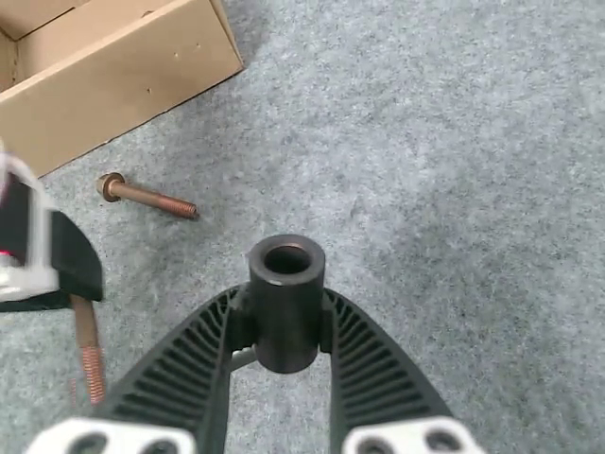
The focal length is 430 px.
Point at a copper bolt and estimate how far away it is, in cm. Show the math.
Position in the image: (112, 186)
Endpoints: (97, 180), (191, 219)
Apparent size = √((191 − 97)² + (219 − 180)²) = 102 px
Actual size ≈ 7.1 cm
Depth = focal length × actual size ÷ apparent size = 430 × 7.1 ÷ 102 = 29.9 cm
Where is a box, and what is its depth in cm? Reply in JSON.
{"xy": [91, 68], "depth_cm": 27.2}
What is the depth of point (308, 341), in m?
0.115
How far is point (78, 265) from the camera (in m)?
0.165
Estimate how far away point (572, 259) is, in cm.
21.6
